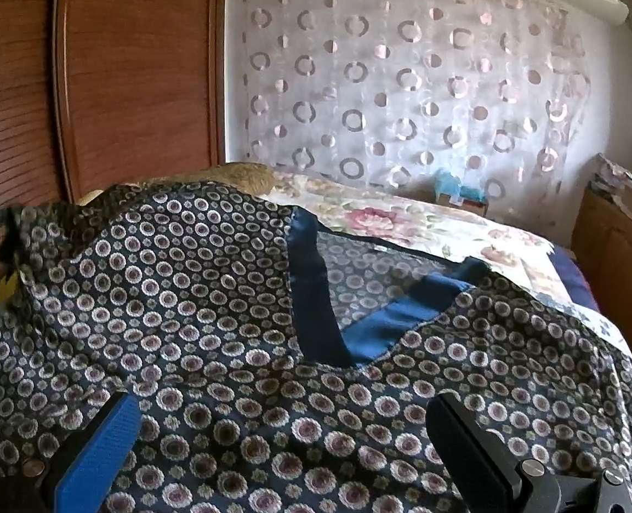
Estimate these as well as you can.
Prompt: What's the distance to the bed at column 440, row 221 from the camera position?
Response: 1.31 m

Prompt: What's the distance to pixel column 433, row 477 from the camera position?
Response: 0.16 m

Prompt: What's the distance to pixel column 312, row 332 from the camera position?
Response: 0.27 m

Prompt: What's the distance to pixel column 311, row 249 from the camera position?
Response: 0.39 m

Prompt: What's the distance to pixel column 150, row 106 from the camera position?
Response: 0.95 m

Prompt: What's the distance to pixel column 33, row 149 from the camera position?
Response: 0.58 m

